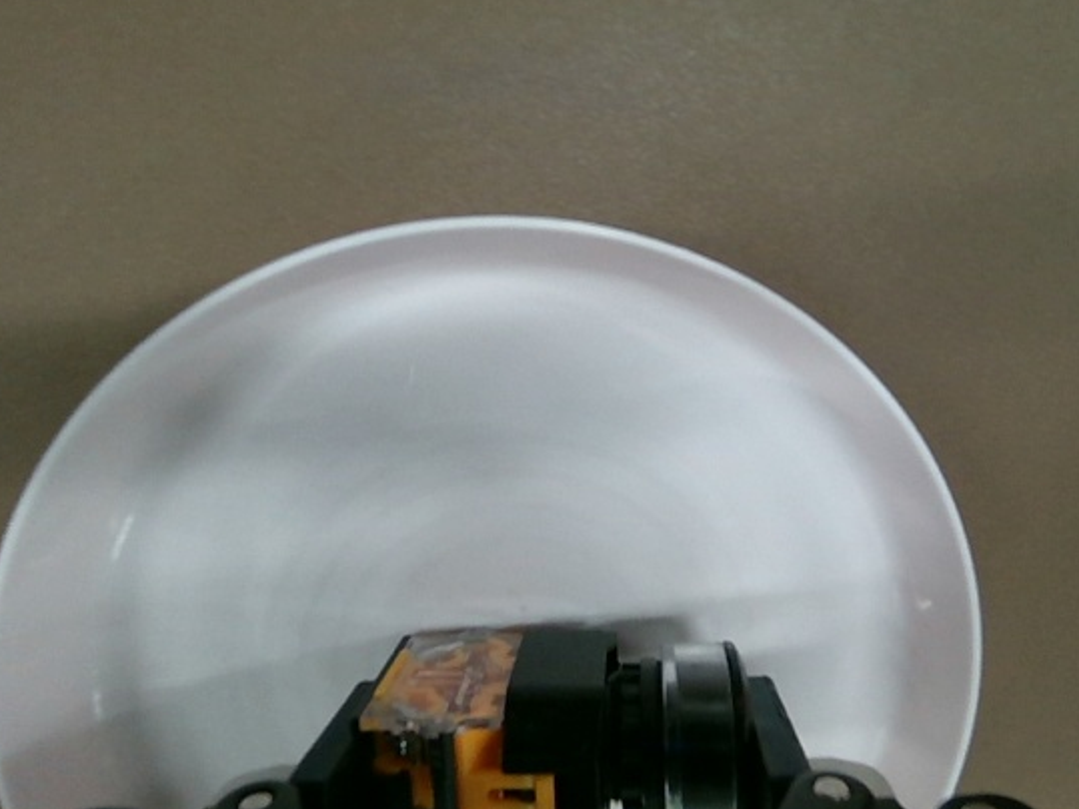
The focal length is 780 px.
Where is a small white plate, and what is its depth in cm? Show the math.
Location: (453, 421)
Edges: (6, 534), (953, 509)
Span in the image = sqrt((953 - 6)^2 + (534 - 509)^2) = 947 px
True span ≈ 16.6 cm
Depth = focal length * true span / span in the image = 780 * 16.6 / 947 = 13.7 cm
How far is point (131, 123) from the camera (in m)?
0.132
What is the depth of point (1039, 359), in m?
0.160
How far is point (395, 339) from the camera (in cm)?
14.0
